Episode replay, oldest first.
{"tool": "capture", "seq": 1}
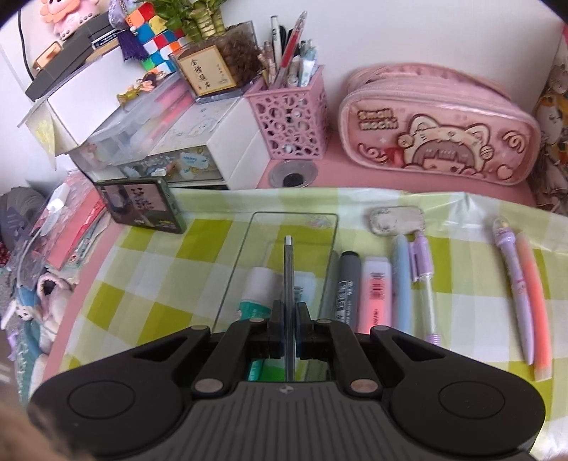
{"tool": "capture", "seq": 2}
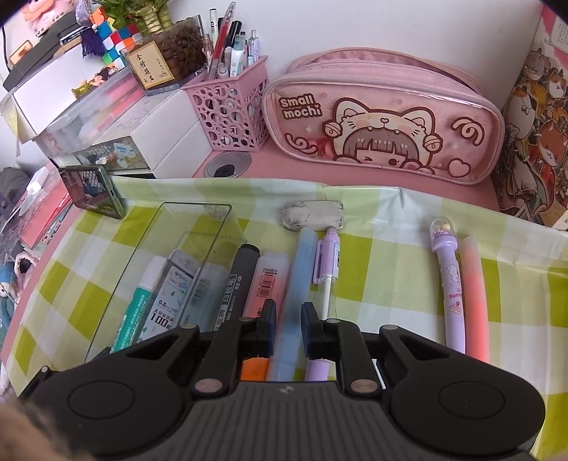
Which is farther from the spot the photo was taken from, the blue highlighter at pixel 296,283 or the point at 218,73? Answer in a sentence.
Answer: It would be the point at 218,73.
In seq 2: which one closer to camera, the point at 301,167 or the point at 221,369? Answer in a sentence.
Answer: The point at 221,369 is closer to the camera.
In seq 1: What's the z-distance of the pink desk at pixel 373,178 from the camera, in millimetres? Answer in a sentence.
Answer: It's about 274 mm away.
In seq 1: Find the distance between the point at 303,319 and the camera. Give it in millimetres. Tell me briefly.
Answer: Around 110 mm.
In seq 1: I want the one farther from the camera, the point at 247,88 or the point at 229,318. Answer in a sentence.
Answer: I think the point at 247,88.
